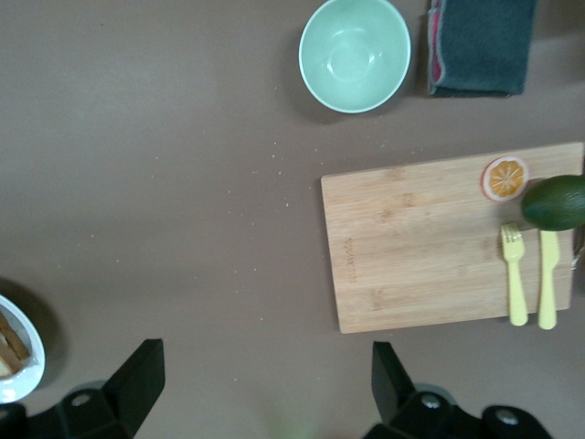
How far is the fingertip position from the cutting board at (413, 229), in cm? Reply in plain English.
The Euclidean distance from the gripper fingertips to the cutting board at (413, 229) is 35.6 cm.

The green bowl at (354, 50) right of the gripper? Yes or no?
yes

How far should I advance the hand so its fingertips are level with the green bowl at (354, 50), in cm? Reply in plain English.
Along the gripper's pointing direction, the green bowl at (354, 50) lies ahead of the fingertips by 27.7 cm.

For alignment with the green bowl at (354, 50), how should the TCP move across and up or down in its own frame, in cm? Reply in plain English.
To line the gripper up with the green bowl at (354, 50) in its own frame, it should move 8.3 cm right and 22.9 cm up.

